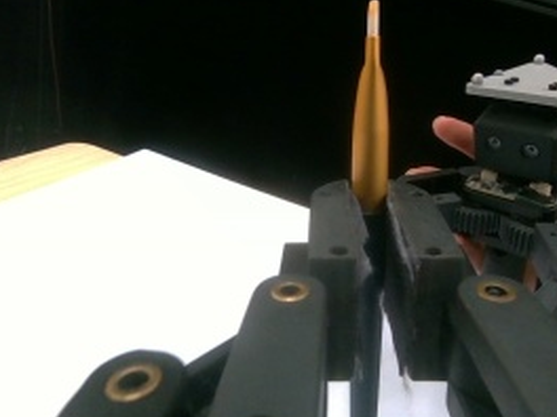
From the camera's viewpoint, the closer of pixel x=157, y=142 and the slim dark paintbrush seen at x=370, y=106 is the slim dark paintbrush seen at x=370, y=106.
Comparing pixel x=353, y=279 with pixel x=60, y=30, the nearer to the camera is pixel x=353, y=279.
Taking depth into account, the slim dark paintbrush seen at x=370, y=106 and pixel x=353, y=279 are 4 centimetres apart.
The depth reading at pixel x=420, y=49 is 105 centimetres.
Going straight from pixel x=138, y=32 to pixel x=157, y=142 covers 33 centimetres.
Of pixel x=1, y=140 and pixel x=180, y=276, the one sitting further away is pixel x=1, y=140.
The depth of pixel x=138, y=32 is 136 centimetres.
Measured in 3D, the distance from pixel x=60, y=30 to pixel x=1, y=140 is 35 centimetres.
